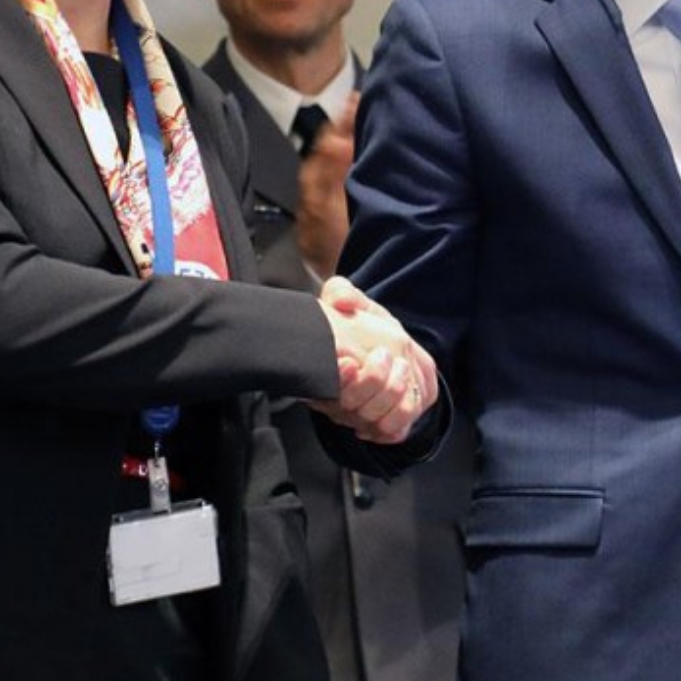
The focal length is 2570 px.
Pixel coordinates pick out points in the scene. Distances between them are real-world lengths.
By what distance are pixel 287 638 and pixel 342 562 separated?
1533 mm

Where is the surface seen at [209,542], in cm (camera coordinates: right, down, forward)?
(-11, 16, 208)

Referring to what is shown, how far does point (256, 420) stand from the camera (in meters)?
2.20

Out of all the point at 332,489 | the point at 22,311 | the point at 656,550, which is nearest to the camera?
the point at 22,311

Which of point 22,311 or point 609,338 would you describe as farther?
point 609,338

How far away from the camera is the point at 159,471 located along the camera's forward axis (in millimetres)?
2100

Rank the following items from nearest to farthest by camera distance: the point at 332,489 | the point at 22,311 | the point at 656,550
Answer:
the point at 22,311 < the point at 656,550 < the point at 332,489

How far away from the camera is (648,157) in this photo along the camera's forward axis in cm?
232

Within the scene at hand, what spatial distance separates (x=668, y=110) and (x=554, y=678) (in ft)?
1.76

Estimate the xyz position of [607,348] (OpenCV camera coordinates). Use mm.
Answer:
(239, 7, 2307)

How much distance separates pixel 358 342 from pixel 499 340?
1.09 ft

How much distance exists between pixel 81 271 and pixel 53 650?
0.29m

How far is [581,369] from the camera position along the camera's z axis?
7.60ft

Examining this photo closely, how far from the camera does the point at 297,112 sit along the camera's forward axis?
13.3ft

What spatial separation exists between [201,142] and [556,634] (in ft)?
1.76

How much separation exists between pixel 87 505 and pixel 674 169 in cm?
65

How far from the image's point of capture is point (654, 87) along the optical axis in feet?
7.88

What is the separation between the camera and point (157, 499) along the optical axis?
2.08 m

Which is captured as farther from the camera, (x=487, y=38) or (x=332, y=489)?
(x=332, y=489)

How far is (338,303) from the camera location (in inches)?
82.5

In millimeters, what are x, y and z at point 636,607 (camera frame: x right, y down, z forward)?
(261, 235, 2277)

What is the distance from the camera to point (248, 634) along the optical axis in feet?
6.86

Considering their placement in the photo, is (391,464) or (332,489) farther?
(332,489)
